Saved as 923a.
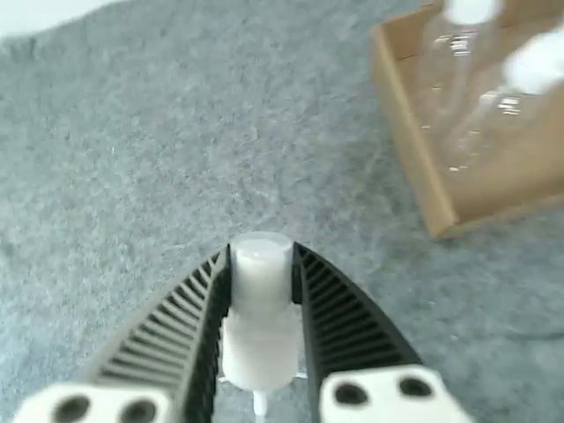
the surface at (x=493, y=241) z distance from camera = 29.0 cm
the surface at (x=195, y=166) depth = 34.4 cm
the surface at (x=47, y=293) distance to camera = 34.6 cm
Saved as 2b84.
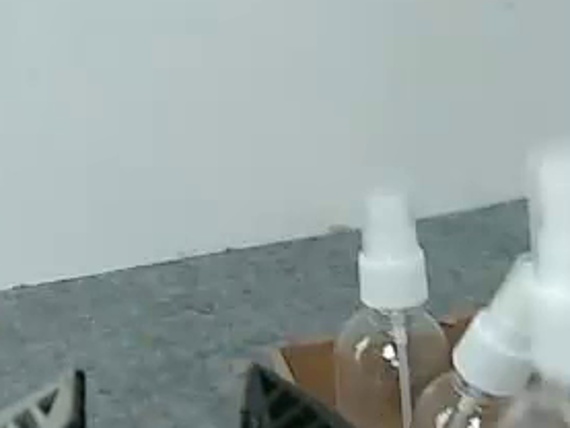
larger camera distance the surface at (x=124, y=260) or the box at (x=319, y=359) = The surface at (x=124, y=260)
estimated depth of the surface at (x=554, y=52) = 53.8 cm
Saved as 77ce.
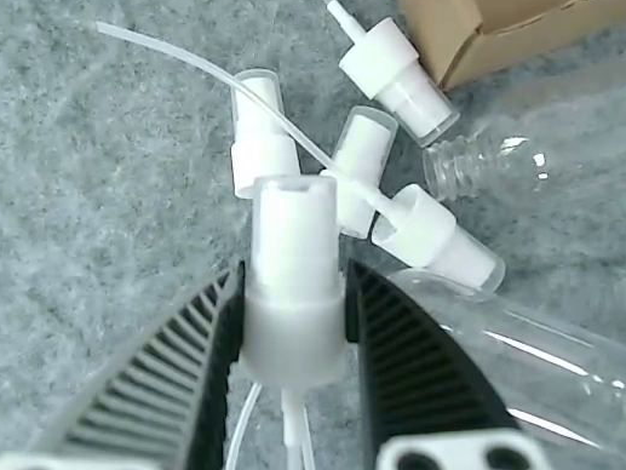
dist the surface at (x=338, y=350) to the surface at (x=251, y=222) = 6.8 cm
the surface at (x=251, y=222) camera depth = 18.4 cm
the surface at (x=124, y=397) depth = 9.2 cm
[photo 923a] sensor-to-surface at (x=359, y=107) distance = 33.2 cm
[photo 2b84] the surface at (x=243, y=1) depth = 49.1 cm
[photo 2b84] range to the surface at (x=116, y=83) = 50.3 cm
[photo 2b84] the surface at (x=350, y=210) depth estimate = 56.3 cm
